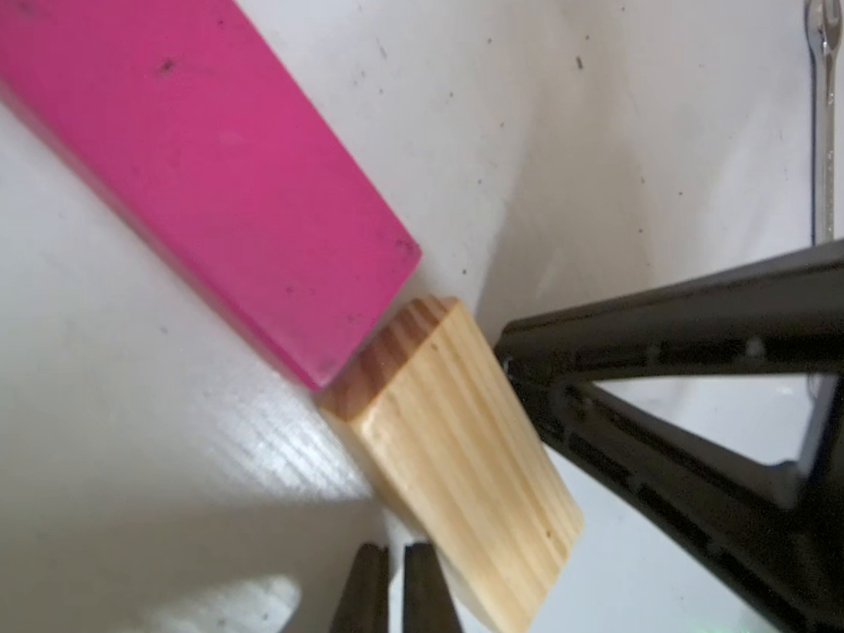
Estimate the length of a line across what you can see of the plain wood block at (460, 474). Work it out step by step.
Actual size ≈ 3.1 cm
Endpoints: (402, 516), (531, 424)
Size in pixels = √((531 − 402)² + (516 − 424)²) = 158 px
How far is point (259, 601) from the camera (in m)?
0.08
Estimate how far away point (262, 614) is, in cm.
8.4
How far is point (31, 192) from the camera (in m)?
0.07
